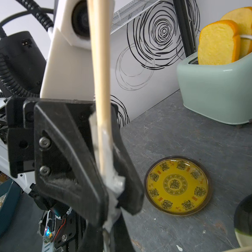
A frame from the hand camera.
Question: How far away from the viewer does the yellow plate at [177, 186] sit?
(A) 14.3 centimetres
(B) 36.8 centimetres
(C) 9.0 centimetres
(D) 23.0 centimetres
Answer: B

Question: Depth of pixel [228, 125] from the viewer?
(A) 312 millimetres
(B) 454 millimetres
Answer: B

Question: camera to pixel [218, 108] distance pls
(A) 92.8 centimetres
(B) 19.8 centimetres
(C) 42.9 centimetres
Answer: C

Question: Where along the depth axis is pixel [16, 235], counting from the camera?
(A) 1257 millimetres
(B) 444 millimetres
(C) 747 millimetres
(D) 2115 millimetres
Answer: B

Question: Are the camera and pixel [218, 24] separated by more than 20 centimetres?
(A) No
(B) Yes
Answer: B

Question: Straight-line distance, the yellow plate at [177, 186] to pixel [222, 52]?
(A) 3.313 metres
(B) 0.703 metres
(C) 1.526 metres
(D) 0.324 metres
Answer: D

